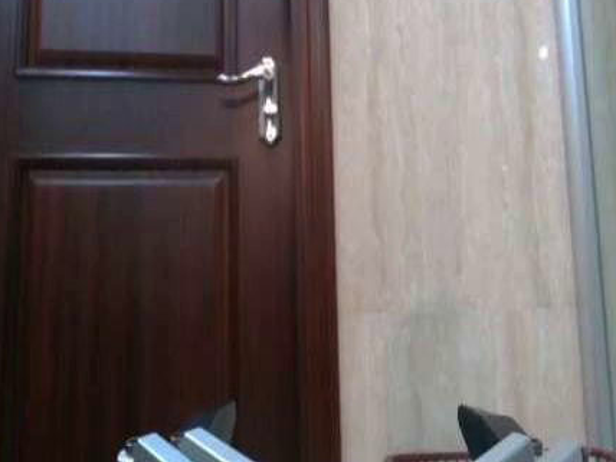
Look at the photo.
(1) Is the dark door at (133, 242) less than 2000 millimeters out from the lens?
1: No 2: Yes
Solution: 2
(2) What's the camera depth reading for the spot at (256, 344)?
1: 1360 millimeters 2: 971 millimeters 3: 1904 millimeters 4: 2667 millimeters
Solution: 2
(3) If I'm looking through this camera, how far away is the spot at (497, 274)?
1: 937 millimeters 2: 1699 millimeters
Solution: 1
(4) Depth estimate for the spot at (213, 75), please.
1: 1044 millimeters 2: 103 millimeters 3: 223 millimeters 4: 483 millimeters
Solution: 1
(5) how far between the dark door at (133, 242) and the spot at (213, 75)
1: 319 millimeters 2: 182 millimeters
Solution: 1
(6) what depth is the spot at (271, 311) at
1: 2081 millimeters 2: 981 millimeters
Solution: 2
